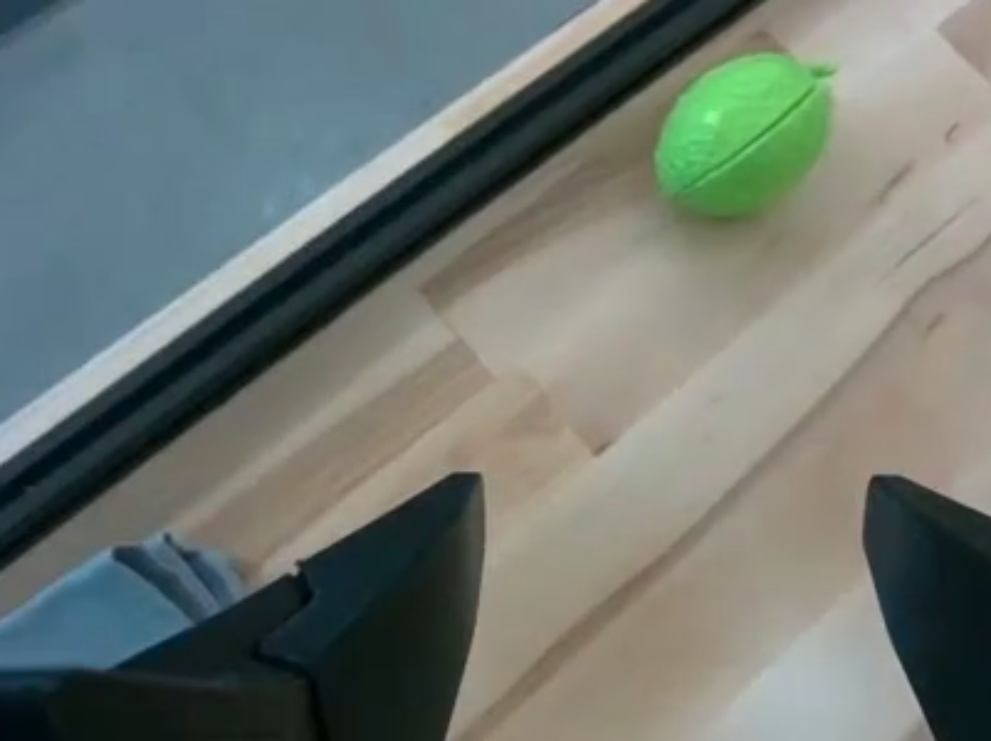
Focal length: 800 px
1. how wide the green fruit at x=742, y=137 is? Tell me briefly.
I'd say 5.1 cm.
